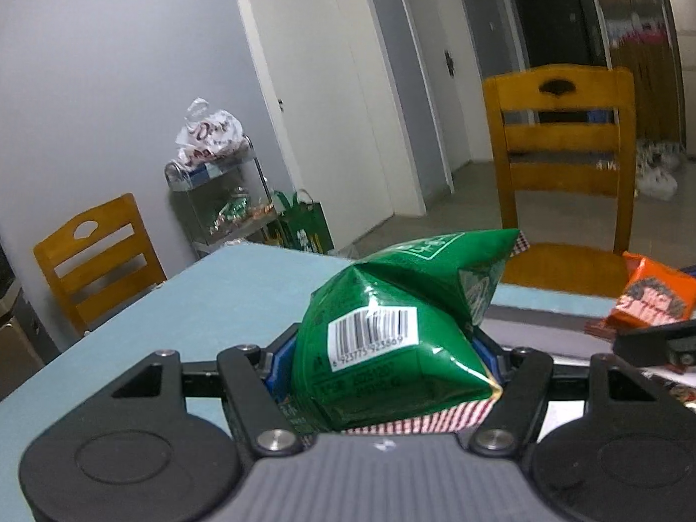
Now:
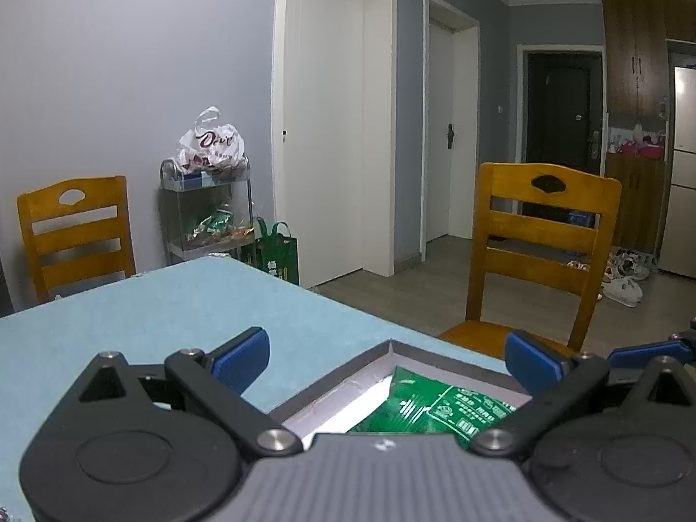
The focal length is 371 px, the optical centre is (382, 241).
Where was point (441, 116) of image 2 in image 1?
[435, 46]
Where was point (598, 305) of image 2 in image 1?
[636, 203]
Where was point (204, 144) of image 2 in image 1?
[200, 137]
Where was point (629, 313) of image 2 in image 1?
[668, 207]
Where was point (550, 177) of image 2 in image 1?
[557, 80]
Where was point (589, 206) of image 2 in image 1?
[604, 102]
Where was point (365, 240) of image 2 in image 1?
[390, 186]
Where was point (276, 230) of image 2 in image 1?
[297, 199]
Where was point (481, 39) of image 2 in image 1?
out of view
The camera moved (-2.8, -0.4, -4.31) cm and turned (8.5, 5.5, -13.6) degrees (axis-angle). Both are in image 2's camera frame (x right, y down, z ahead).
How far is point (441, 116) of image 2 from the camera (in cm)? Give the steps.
Same point in image 1: (435, 46)
Lens distortion: too large to triangulate
Depth ≈ 312.0 cm
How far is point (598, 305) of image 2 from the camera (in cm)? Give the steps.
Same point in image 1: (636, 203)
Lens distortion: too large to triangulate
Depth ≈ 208.5 cm
